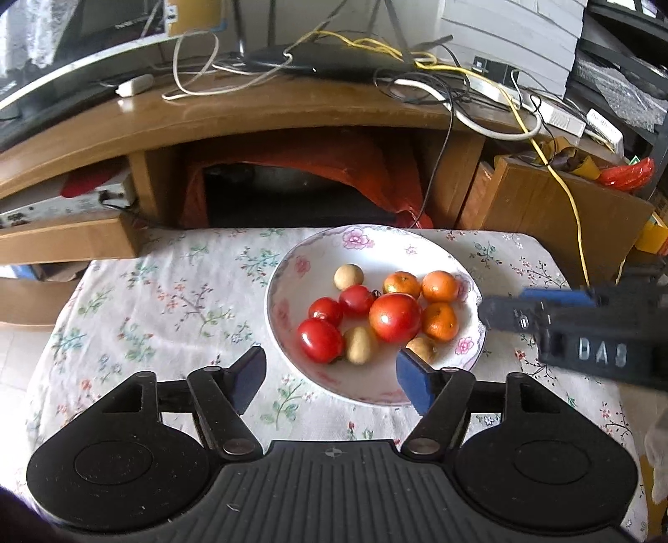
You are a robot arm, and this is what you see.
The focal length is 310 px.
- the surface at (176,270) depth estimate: 29.4 centimeters
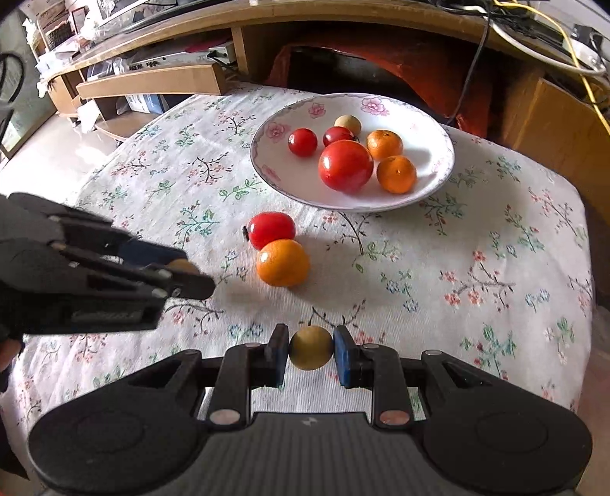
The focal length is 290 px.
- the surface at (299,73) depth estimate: 40.7 centimeters
